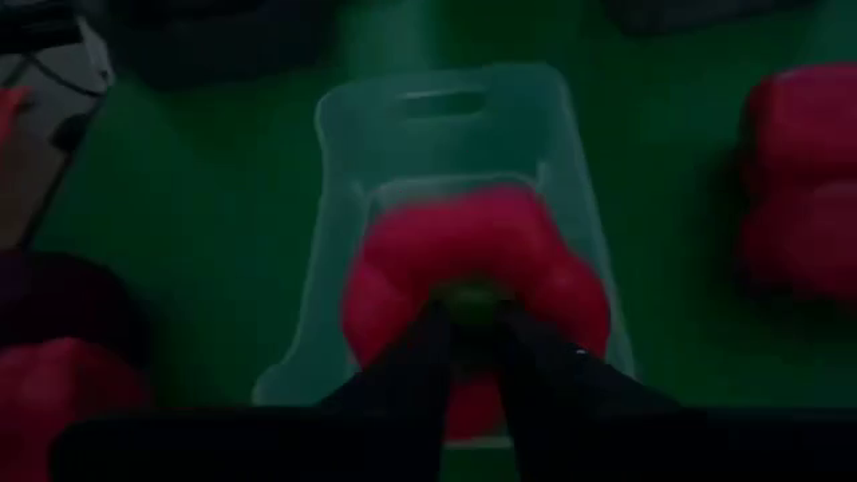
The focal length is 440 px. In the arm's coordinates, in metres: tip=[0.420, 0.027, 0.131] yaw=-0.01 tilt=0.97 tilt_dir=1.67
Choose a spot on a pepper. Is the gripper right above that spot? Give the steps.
Pepper: pixel (468, 261)
Where the gripper would land: (474, 317)
Gap right in the image ≈ -0.001 m
Gap up in the image ≈ 0.013 m
Image right, in the arm's axes = (cos(yaw), sin(yaw)) = (cos(-0.01), sin(-0.01)) = (1.000, -0.010)
Image up, in the arm's axes = (-sin(yaw), cos(yaw)) = (0.010, 1.000)
Move = gap right · image right + gap up · image up = -0.001 · (1.000, -0.010) + 0.013 · (0.010, 1.000) = (-0.001, 0.013) m
Goal = tip + move = (0.420, 0.027) + (-0.001, 0.013) = (0.419, 0.040) m
Distance to move = √((-0.001)² + 0.013²) = 0.013 m
Lined up (within 0.02 m)? 0.013 < 0.02, so yes
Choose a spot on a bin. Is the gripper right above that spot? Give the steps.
Bin: pixel (449, 134)
Where the gripper would land: (474, 317)
Gap right in the image ≈ -0.014 m
Gap up in the image ≈ 0.170 m
Image right, in the arm's axes = (cos(yaw), sin(yaw)) = (cos(-0.01), sin(-0.01)) = (1.000, -0.010)
Image up, in the arm's axes = (-sin(yaw), cos(yaw)) = (0.010, 1.000)
Move = gap right · image right + gap up · image up = -0.014 · (1.000, -0.010) + 0.170 · (0.010, 1.000) = (-0.012, 0.170) m
Goal = tip + move = (0.420, 0.027) + (-0.012, 0.170) = (0.408, 0.197) m
Distance to move = √((-0.012)² + 0.170²) = 0.170 m
Lined up (within 0.02 m)? 0.170 ≥ 0.02, so no
